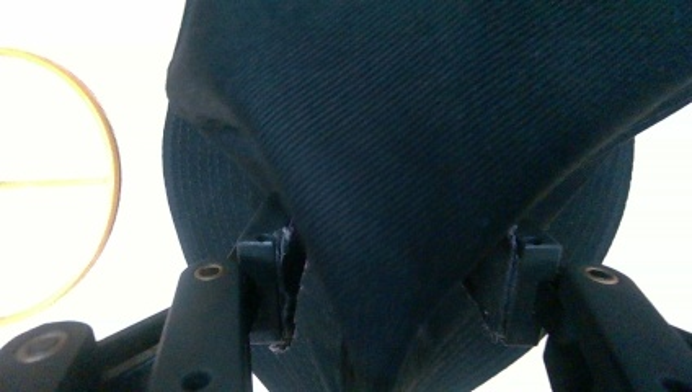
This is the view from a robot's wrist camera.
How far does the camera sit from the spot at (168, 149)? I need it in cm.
Depth: 19.4 cm.

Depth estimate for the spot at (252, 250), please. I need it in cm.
The depth is 7.6 cm.

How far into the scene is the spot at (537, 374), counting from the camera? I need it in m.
The camera is 0.189 m from the spot at (537, 374).

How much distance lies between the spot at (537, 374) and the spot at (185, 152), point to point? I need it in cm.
Looks like 22.5 cm.

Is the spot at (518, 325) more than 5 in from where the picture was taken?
No

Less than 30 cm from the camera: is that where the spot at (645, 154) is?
Yes

